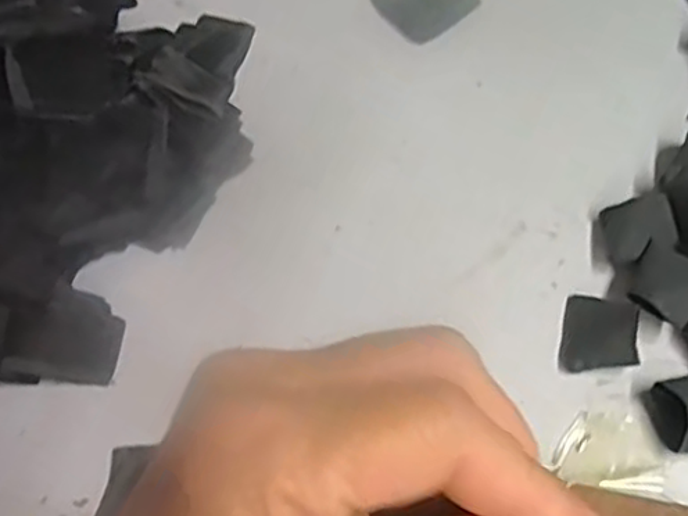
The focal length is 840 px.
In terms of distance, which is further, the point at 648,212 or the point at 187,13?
the point at 187,13

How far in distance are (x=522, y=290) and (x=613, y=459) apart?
0.100 metres

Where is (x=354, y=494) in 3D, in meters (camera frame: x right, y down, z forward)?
(0.002, 0.039, 0.136)

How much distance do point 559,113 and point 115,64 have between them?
0.261 metres

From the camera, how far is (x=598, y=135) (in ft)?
1.670

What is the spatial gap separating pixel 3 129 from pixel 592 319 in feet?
1.020

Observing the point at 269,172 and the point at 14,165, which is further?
the point at 269,172

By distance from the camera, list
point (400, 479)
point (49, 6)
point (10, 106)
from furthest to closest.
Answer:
point (49, 6) > point (10, 106) > point (400, 479)

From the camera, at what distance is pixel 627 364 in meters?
0.432

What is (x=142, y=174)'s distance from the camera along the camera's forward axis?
0.449 m

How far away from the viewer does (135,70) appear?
463 millimetres

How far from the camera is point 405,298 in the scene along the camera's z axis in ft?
1.494

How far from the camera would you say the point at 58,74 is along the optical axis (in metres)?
0.428

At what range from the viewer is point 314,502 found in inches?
5.28

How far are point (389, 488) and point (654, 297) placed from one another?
0.327 metres

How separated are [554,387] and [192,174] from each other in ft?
0.738

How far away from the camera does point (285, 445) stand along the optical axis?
135 millimetres

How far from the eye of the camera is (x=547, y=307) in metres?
0.451

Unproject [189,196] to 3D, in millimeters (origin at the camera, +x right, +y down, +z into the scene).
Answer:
(-85, -34, 467)

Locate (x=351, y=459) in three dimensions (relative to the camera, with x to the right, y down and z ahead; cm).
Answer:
(0.1, 3.3, 13.6)

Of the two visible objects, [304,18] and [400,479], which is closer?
[400,479]

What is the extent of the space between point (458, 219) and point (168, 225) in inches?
6.33

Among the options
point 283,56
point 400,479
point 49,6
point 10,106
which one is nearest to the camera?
point 400,479
